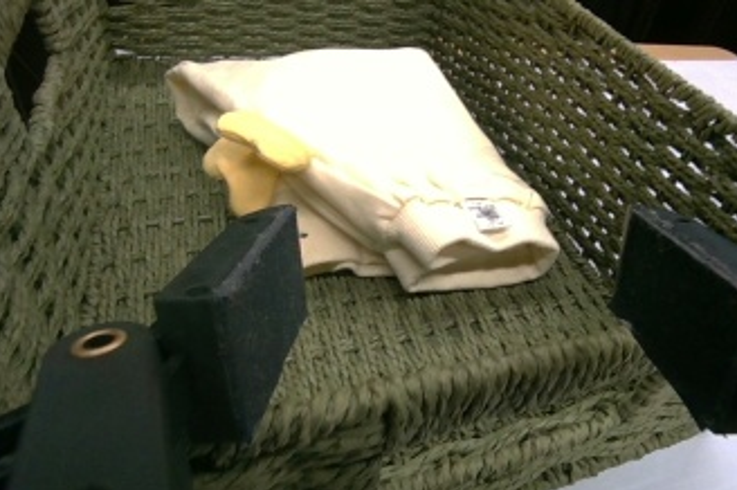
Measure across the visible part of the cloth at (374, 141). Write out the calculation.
Actual size: about 19.9 cm
Endpoints: (264, 61), (546, 266)
Apparent size = sqrt((546 - 264)^2 + (266 - 61)^2) = 349 px
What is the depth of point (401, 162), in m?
0.246
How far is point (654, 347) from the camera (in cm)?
9.7
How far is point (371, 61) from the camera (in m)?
0.324
